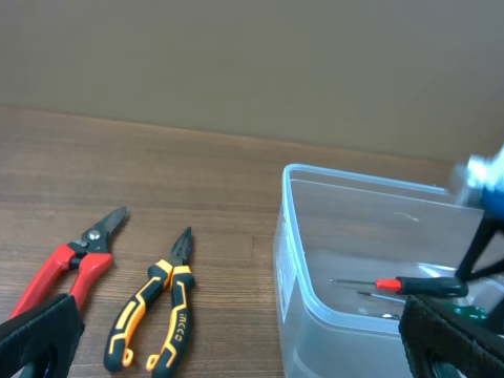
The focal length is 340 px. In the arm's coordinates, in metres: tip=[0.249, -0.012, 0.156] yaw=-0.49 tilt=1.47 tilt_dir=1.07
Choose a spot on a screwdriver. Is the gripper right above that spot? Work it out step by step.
Screwdriver: pixel (439, 287)
Going straight down, the gripper lands: below the picture
Offset right in the picture ≈ 0.235 m
Offset up in the picture ≈ 0.183 m
Picture right, in the arm's axes = (cos(yaw), sin(yaw)) = (cos(-0.49), sin(-0.49)) = (0.882, -0.471)
Picture up, in the arm's axes = (-sin(yaw), cos(yaw)) = (0.471, 0.882)
Move = offset right × picture right + offset up × picture up = 0.235 × (0.882, -0.471) + 0.183 × (0.471, 0.882) = (0.293, 0.051) m
Goal = tip + move = (0.249, -0.012) + (0.293, 0.051) = (0.542, 0.039) m
Distance to move = √(0.293² + 0.051²) = 0.297 m
Lined up (within 0.02 m)? 0.297 ≥ 0.02, so no
